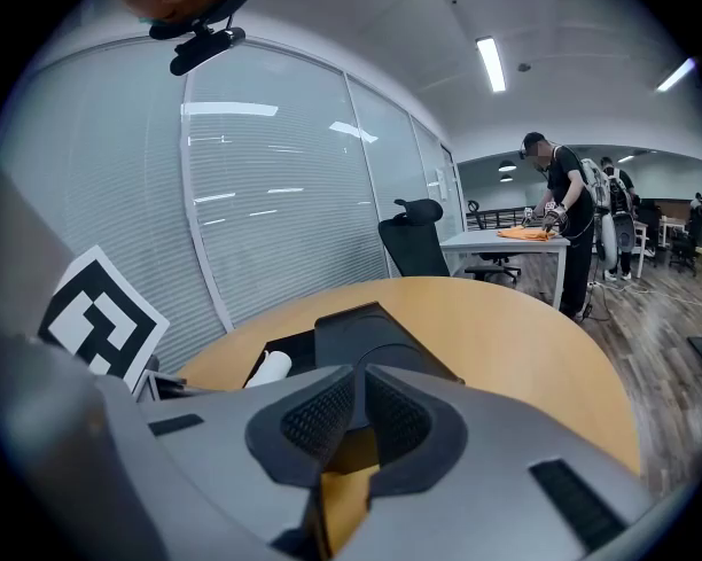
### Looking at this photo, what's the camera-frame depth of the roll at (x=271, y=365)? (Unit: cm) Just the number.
17.2

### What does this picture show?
A gripper's view of a round wooden-looking table with a black box on it, in an office where people are working in the background.

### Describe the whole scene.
A grey gripper with black textured fingers points at a round, light wood-coloured table holding a black box with a white cylindrical object in it. Behind it are glass partitions with blinds, a black office chair, and a person in dark clothes and a cap handling an orange cloth on a white table. Another person stands farther back in the room, which has a wood-look floor and ceiling lights.

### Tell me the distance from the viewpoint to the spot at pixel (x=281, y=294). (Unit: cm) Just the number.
73.6

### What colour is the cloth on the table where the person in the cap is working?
Orange

